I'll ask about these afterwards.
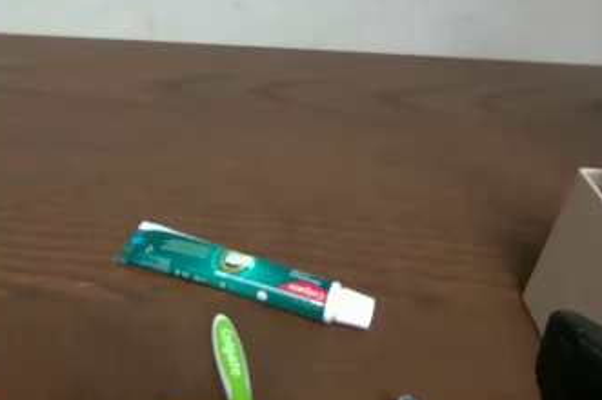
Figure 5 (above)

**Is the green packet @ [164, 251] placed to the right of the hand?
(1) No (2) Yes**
1

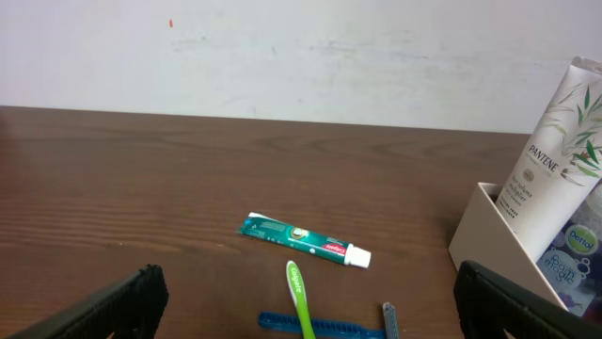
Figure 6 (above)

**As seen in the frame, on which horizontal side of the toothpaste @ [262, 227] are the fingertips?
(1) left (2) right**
2

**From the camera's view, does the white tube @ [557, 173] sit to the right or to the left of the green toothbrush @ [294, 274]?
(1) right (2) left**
1

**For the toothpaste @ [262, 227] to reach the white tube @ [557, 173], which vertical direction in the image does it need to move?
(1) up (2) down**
1

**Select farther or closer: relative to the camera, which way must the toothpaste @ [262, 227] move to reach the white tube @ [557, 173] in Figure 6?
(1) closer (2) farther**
1

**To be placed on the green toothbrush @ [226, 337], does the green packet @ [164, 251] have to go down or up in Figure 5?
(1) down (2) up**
1

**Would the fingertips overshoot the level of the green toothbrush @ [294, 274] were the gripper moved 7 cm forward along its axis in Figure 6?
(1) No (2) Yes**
1

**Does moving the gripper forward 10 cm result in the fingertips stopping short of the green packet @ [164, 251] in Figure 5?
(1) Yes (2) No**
1

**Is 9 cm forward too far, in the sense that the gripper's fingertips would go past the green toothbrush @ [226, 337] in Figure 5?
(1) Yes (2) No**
2

